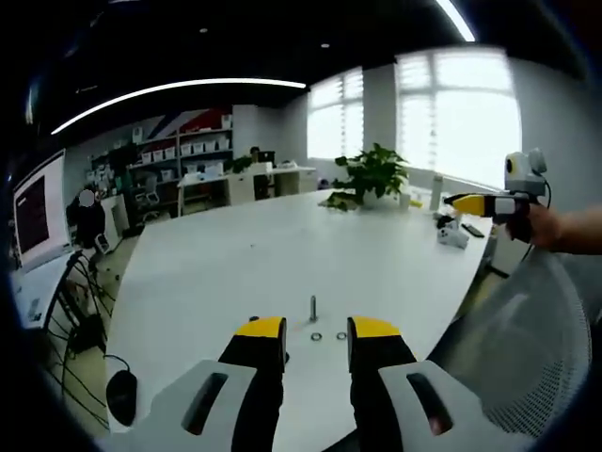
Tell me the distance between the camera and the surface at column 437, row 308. About 0.35 metres
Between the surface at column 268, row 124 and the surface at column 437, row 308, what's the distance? About 6.00 metres
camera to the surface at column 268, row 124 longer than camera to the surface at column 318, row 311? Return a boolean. True
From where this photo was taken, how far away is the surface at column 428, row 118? About 1.95 metres
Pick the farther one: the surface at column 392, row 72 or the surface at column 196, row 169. The surface at column 196, row 169
